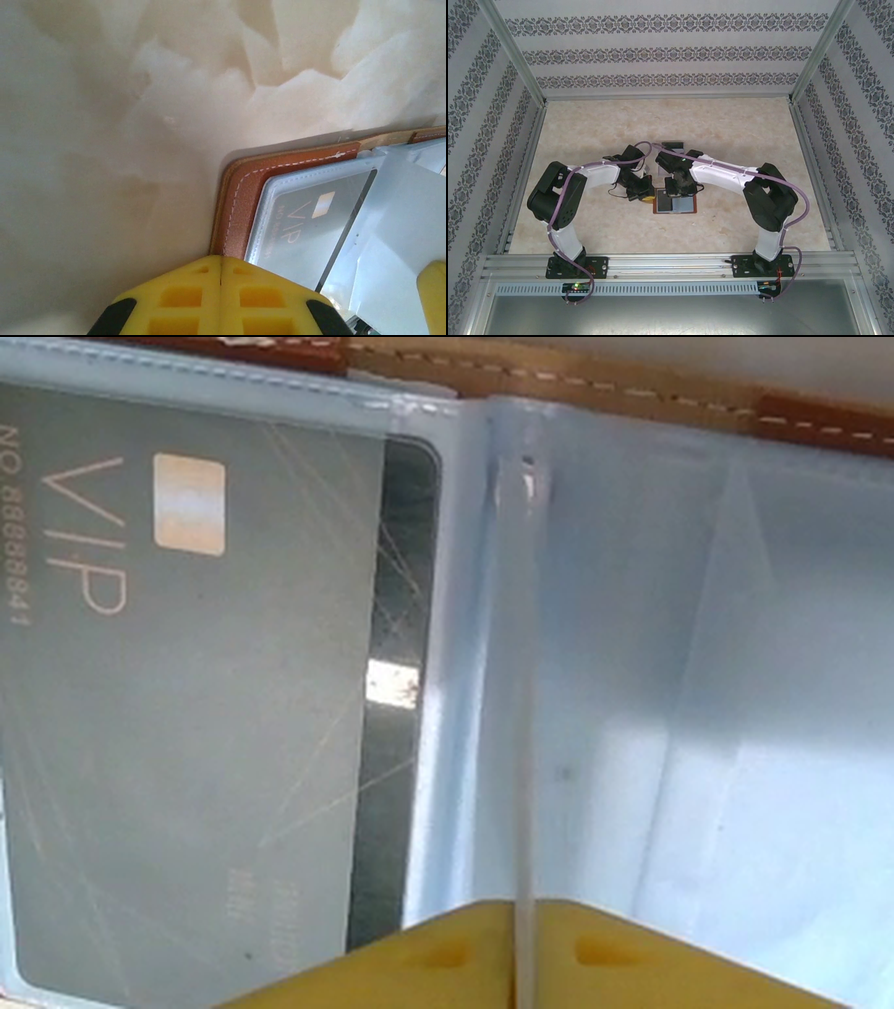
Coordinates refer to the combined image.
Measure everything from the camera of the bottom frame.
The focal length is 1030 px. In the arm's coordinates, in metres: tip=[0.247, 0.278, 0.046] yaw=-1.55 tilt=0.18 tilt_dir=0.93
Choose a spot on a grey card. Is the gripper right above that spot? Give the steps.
Grey card: at (182, 710)
Where the gripper would land: (560, 768)
Offset right in the image ≈ -0.045 m
Offset up in the image ≈ 0.006 m
Image right, in the arm's axes = (cos(yaw), sin(yaw)) = (cos(-1.55), sin(-1.55)) = (0.021, -1.000)
Image up, in the arm's axes = (-sin(yaw), cos(yaw)) = (1.000, 0.021)
Move = offset right × image right + offset up × image up = -0.045 × (0.021, -1.000) + 0.006 × (1.000, 0.021) = (0.005, 0.045) m
New position = tip + move = (0.247, 0.278) + (0.005, 0.045) = (0.252, 0.323) m
Length of the move = √(0.005² + 0.045²) = 0.045 m
Lined up (within 0.02 m)? 0.045 ≥ 0.02, so no
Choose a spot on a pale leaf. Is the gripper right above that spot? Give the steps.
Pale leaf: at (523, 680)
Where the gripper would land: (560, 768)
Offset right in the image ≈ -0.004 m
Offset up in the image ≈ 0.011 m
Image right, in the arm's axes = (cos(yaw), sin(yaw)) = (cos(-1.55), sin(-1.55)) = (0.021, -1.000)
Image up, in the arm's axes = (-sin(yaw), cos(yaw)) = (1.000, 0.021)
Move = offset right × image right + offset up × image up = -0.004 × (0.021, -1.000) + 0.011 × (1.000, 0.021) = (0.011, 0.004) m
New position = tip + move = (0.247, 0.278) + (0.011, 0.004) = (0.258, 0.282) m
Length of the move = √(0.011² + 0.004²) = 0.012 m
Lined up (within 0.02 m)? 0.012 < 0.02, so yes
